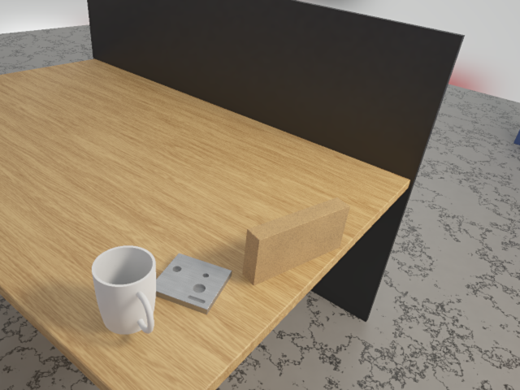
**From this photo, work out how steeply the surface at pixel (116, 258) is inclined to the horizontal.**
90 deg.

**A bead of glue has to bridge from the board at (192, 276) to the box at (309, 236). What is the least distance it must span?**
2.2 cm.

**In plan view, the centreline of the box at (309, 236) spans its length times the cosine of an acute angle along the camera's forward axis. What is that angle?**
50 deg.

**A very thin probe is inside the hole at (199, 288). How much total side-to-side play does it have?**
2.4 cm.

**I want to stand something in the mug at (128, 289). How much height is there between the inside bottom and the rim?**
11.1 cm.

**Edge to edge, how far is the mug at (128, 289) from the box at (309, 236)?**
18.3 cm.

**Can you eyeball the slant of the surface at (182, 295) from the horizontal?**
2 deg.

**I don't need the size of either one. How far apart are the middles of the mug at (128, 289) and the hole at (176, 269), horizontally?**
12.9 cm.

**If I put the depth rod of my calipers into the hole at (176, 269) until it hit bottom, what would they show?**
0.8 cm.

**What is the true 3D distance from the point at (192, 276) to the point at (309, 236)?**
24.7 cm.

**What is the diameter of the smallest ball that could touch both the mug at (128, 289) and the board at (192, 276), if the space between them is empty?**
1.5 cm.

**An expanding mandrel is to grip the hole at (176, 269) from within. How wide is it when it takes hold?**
1.7 cm.

